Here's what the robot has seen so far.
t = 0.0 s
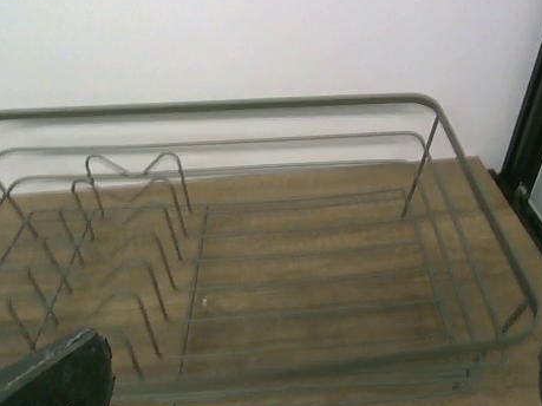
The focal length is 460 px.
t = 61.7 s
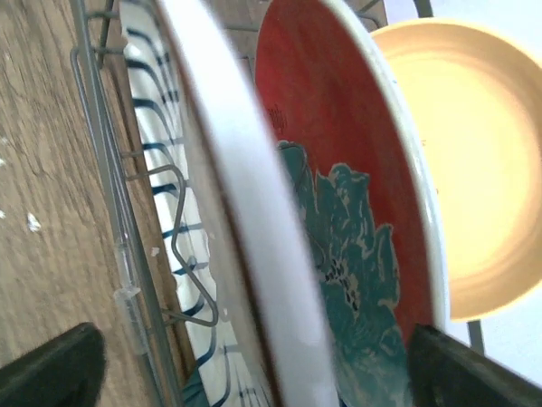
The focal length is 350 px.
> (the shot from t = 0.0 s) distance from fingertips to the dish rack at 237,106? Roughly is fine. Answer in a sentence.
The gap from the gripper tips to the dish rack at 237,106 is around 36 centimeters.
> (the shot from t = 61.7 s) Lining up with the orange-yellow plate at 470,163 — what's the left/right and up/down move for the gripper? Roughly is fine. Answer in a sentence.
The end effector points straight at the orange-yellow plate at 470,163 after shifting 13 centimeters right and 1 centimeter up.
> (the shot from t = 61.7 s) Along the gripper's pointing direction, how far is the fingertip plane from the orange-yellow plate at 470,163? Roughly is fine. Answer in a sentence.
The along-axis distance from the fingertips to the orange-yellow plate at 470,163 works out to 14 centimeters.
